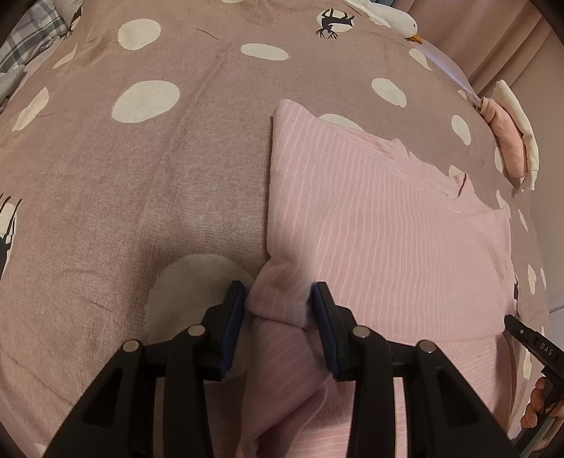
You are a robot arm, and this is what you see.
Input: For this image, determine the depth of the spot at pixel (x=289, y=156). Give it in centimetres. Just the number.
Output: 13.3
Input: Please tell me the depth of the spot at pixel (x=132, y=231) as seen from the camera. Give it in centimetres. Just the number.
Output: 10.8
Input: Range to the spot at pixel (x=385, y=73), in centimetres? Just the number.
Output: 28.8
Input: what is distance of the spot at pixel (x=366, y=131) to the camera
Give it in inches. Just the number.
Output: 8.4
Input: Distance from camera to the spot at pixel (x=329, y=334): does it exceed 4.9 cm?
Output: yep
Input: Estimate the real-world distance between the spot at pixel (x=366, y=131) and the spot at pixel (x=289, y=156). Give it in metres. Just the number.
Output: 0.131
